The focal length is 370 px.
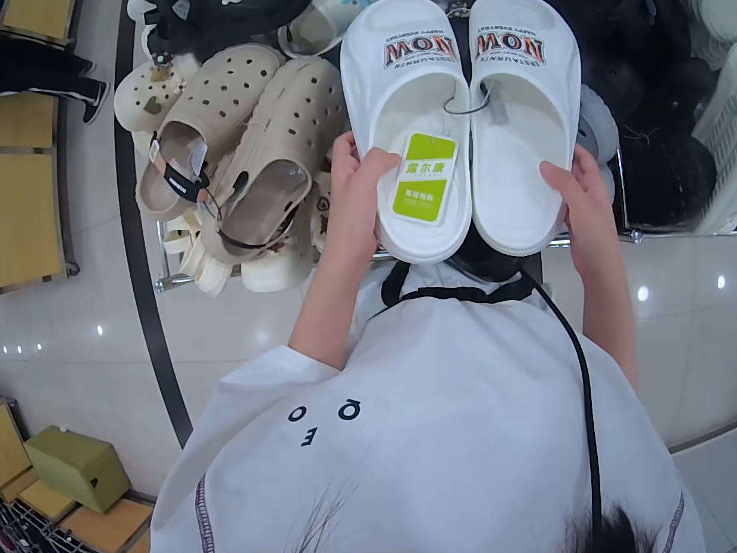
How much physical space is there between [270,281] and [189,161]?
7.88 inches

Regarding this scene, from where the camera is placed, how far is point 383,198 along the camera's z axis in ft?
1.01

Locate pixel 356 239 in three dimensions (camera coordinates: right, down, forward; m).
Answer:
(-0.010, -0.029, 0.293)

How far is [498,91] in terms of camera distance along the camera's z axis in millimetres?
292

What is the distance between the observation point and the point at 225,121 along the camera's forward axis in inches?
15.74

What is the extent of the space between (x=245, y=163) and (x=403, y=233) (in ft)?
0.73

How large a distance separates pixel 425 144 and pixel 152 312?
5.679ft

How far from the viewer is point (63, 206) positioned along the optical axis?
5.068 ft

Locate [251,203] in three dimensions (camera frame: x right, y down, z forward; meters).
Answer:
(-0.147, -0.094, 0.442)

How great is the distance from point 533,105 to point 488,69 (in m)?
0.07

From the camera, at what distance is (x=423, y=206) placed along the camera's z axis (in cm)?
30.0

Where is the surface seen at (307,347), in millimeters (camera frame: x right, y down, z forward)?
(-56, 65, 330)

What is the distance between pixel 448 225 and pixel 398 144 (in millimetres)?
84

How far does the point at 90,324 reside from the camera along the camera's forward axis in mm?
1686

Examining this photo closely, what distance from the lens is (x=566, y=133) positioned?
252 mm

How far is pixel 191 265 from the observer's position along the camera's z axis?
495mm

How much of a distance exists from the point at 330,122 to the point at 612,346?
1.302ft

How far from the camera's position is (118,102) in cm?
42.8
